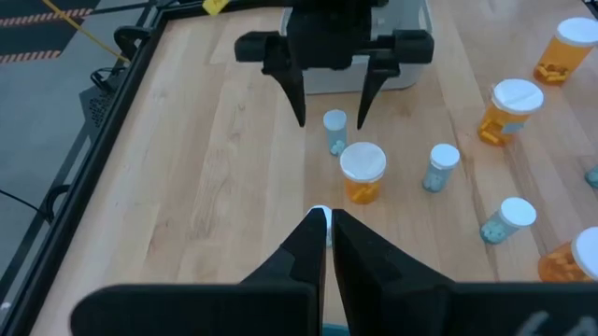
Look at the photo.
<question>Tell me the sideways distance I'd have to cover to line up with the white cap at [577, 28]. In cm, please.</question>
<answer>30.6 centimeters right.</answer>
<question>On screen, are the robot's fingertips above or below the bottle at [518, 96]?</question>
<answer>The robot's fingertips appear below the bottle at [518, 96] in the image.</answer>
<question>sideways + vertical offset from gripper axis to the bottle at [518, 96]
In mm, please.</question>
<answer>You'd move 213 millimeters right and 22 millimeters up.</answer>
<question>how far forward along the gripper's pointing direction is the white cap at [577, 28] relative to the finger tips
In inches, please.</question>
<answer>Something like 11.2 inches.</answer>
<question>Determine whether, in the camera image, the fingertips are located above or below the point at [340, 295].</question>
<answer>The fingertips appear above the point at [340, 295] in the camera image.</answer>
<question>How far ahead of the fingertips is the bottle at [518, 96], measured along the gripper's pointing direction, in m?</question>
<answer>Still 0.221 meters.</answer>
